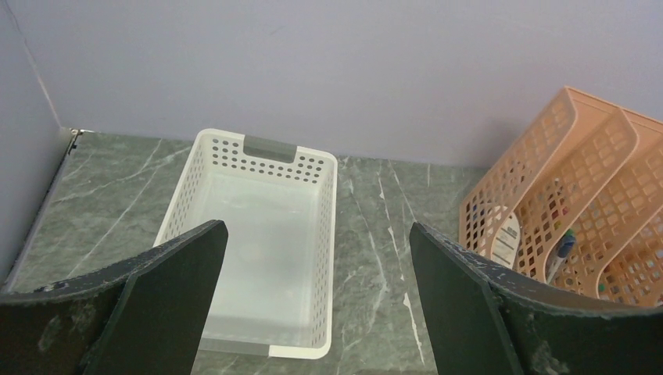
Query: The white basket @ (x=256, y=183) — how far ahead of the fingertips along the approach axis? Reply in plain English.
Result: Estimated 28.1 centimeters.
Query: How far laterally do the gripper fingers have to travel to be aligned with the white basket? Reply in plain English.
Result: Roughly 11.9 centimeters to the left.
